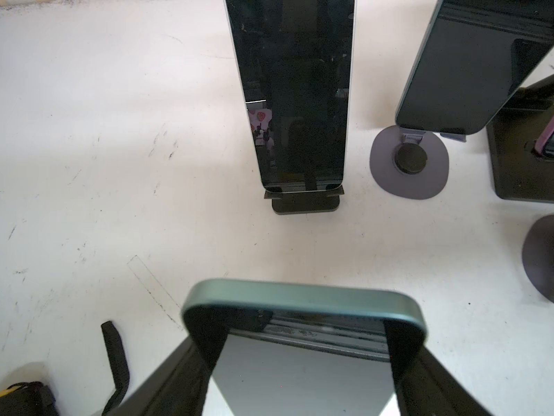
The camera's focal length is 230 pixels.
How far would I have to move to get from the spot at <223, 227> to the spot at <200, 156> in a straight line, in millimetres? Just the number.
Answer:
86
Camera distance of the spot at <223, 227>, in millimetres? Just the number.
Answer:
251
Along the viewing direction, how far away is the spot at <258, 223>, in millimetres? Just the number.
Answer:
247
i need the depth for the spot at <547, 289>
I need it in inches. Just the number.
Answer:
7
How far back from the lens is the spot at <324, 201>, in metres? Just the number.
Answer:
0.23
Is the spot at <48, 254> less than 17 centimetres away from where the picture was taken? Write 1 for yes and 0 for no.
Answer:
0
